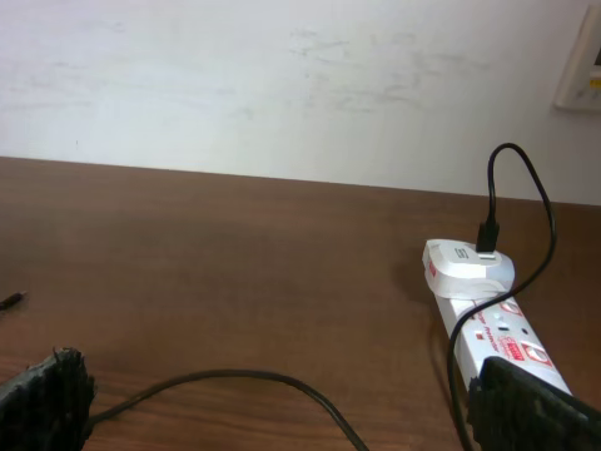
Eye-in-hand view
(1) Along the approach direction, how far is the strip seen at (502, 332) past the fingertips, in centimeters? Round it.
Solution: 18
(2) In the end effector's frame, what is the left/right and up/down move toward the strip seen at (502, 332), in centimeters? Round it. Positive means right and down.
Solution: [17, 14]
